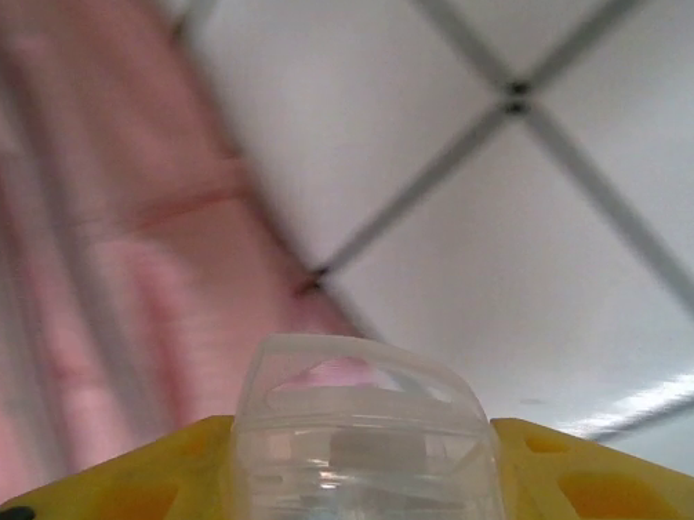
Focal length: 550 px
Pixel (403,443) — depth? Use a full sentence. -> The depth of pixel (403,443) is 0.083 m.
What's the range from the camera to pixel (22,400)? Use a full sentence. -> Along the camera's viewing axis, pixel (22,400) is 0.206 m out.
Estimate depth: pixel (240,159). Use a full sentence. -> From the look of it, pixel (240,159) is 0.207 m from the camera.
How much farther into the scene does pixel (420,283) lie than pixel (518,173)? Use a full sentence. -> The camera's distance to pixel (420,283) is greater than its distance to pixel (518,173) by 0.032 m.
Find the distance between pixel (420,283) and pixel (518,173). Use a full sentence. -> As the crow flies, pixel (420,283) to pixel (518,173) is 0.052 m.
Tell me how far into the scene pixel (438,334) sits, measured from the camera. Use a full sentence. -> The photo places pixel (438,334) at a depth of 0.192 m.
Please report the distance between the lens and pixel (278,40). Use a full sentence. -> The distance between the lens and pixel (278,40) is 0.179 m.
